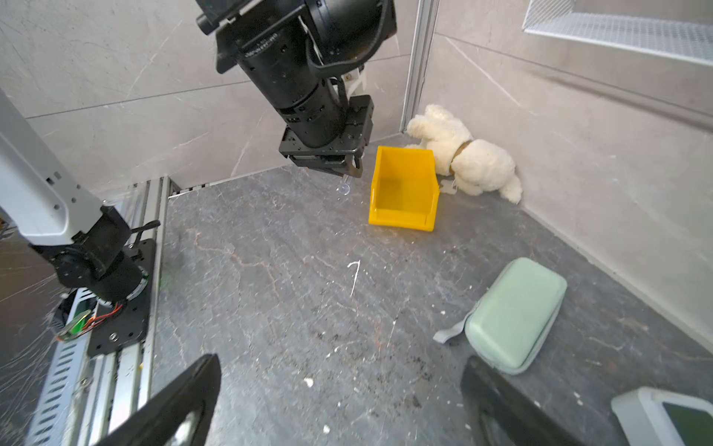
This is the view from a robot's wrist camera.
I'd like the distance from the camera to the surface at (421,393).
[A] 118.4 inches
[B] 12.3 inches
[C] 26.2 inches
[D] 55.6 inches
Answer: [B] 12.3 inches
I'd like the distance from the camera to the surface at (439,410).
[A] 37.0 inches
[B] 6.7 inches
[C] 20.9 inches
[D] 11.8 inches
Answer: [D] 11.8 inches
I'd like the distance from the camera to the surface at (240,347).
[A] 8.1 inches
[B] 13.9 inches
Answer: [B] 13.9 inches
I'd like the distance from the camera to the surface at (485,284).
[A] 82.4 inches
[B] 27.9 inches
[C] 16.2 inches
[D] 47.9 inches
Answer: [C] 16.2 inches
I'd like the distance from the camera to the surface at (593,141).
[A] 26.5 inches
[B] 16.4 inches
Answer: [B] 16.4 inches
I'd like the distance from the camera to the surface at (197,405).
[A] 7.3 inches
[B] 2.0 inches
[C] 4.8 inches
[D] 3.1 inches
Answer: [D] 3.1 inches
